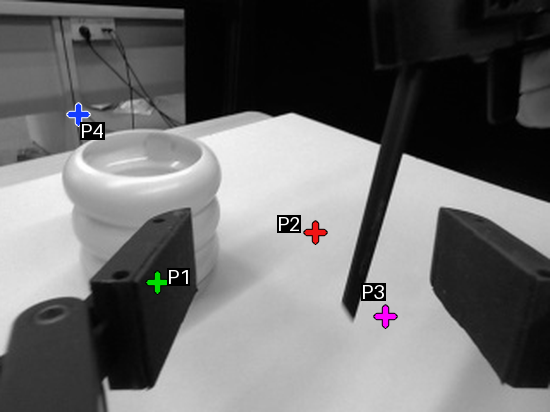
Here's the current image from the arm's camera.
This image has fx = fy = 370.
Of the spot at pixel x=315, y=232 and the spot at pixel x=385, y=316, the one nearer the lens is the spot at pixel x=385, y=316.
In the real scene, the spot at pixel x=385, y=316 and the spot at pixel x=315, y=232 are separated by 114 mm, point to point.
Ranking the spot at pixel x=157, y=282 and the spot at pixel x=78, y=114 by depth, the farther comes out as the spot at pixel x=78, y=114.
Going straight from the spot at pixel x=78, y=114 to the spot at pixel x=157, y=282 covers 1865 mm.
